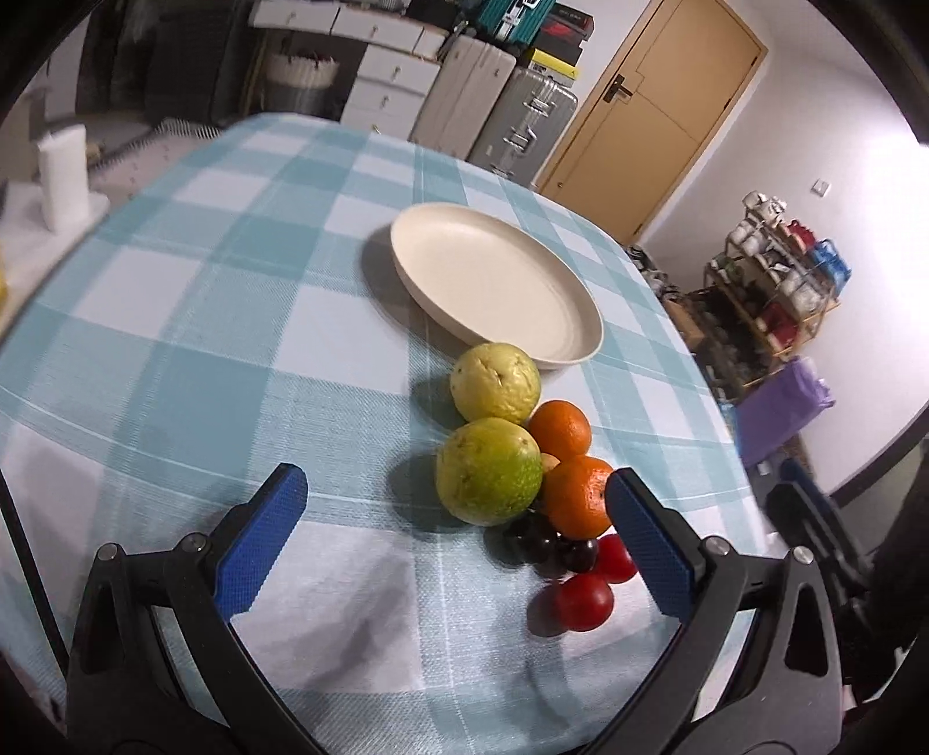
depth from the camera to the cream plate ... 30.5 cm
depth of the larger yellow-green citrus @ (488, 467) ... 13.7 cm
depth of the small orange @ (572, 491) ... 14.8 cm
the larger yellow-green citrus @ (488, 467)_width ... 4.7 cm
